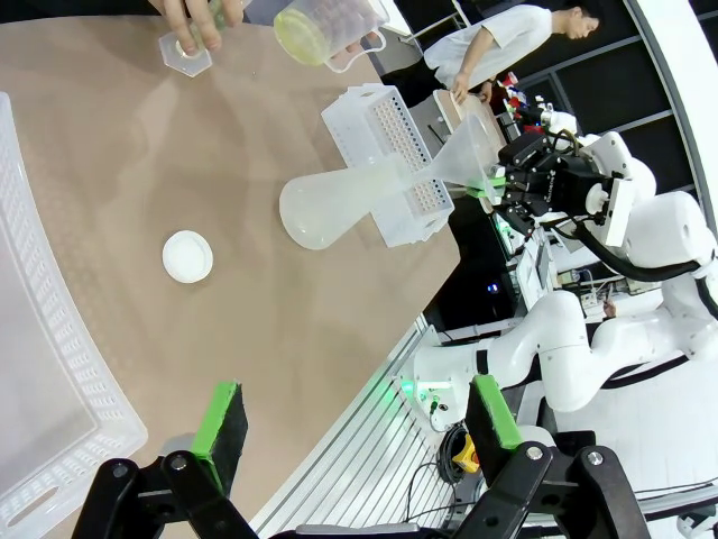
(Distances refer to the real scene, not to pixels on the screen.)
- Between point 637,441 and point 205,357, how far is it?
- 3256 mm.
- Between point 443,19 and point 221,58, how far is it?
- 4198 mm.
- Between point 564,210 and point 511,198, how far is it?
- 86 mm.
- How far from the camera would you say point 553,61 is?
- 3836 mm.
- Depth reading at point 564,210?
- 452 mm.
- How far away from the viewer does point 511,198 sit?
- 430 mm.
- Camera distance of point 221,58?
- 504 mm.
